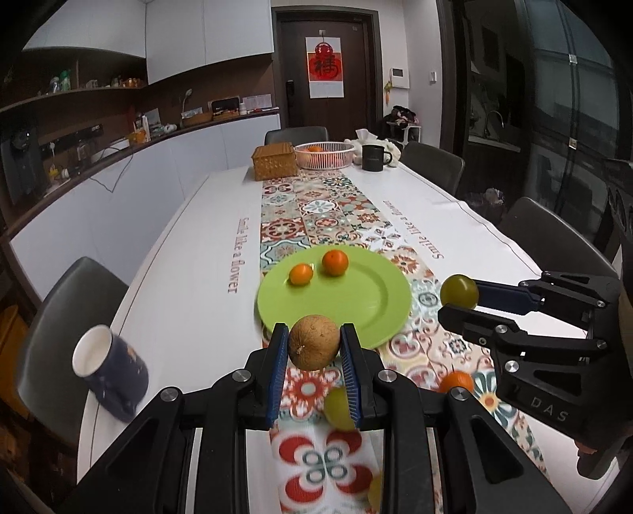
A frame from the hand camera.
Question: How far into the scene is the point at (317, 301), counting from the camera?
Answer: 0.347 m

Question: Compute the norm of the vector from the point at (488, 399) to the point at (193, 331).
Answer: 0.404 m

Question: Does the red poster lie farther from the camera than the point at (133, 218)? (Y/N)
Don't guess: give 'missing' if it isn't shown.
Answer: Y

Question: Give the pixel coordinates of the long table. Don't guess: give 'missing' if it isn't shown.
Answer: (190, 245)

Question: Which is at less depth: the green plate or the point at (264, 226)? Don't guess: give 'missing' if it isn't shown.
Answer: The green plate

